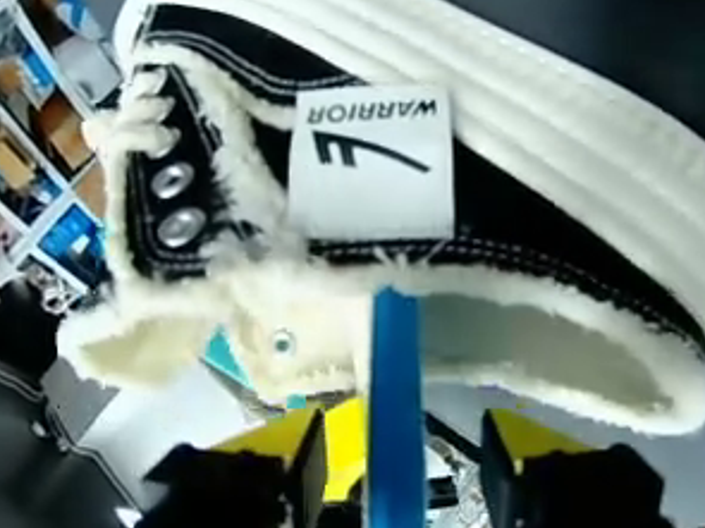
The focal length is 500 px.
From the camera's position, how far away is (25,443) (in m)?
3.47

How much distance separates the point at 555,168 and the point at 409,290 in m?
0.04

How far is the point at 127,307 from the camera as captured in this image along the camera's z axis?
99 mm

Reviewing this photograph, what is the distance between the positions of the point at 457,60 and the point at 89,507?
15.175ft

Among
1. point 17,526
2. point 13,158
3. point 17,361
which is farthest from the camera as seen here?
point 17,361

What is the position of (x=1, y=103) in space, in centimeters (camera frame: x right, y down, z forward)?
(-189.4, -78.2, 208.7)

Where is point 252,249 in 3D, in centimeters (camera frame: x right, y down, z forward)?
(-2.0, -0.3, 9.9)

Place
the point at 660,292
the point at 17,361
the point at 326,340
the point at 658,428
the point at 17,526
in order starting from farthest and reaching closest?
the point at 17,361 → the point at 17,526 → the point at 326,340 → the point at 658,428 → the point at 660,292

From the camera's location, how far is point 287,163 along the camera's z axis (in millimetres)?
113

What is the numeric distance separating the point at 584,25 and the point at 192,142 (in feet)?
0.33

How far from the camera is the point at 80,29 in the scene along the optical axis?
1997 mm

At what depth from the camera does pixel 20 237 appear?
2.65 m

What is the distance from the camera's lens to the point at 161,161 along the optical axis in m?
0.12

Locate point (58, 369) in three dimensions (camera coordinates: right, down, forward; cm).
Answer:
(-270.8, 101.6, 398.4)

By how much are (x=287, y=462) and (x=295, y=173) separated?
5.9cm

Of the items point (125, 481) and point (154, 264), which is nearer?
point (154, 264)

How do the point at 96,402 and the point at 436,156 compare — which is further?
the point at 96,402

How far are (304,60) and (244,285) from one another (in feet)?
0.20

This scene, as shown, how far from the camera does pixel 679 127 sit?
0.290ft

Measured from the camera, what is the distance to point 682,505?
29.8cm

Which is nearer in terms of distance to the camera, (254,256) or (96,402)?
(254,256)

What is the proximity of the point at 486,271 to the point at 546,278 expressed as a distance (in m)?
0.01

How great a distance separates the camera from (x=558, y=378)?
0.13 metres
